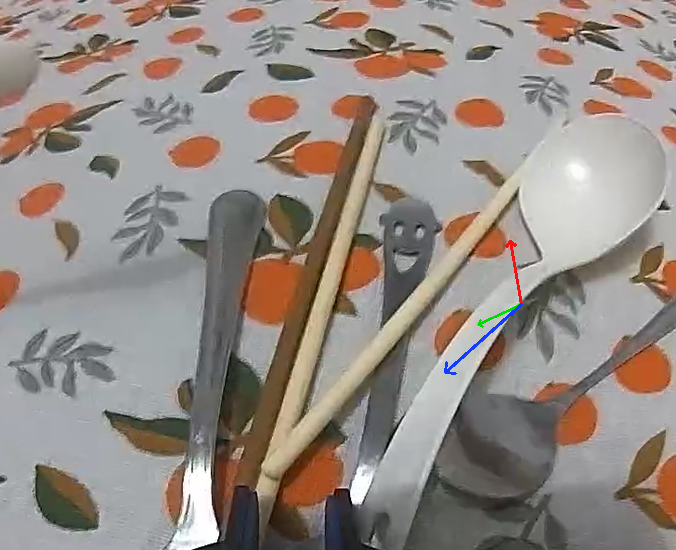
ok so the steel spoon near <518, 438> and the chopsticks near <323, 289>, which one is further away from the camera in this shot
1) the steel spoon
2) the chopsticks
2
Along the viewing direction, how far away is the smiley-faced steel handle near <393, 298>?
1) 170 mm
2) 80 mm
1
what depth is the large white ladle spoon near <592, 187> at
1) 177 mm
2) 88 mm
1
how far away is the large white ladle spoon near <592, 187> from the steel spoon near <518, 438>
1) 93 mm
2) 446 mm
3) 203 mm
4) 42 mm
1
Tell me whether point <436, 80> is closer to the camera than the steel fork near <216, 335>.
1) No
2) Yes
1
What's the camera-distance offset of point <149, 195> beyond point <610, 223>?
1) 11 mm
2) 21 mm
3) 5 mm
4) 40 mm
4
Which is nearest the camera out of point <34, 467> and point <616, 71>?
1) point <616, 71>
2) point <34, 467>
2
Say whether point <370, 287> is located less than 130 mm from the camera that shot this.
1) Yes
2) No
2
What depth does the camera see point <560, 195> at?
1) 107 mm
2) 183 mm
2
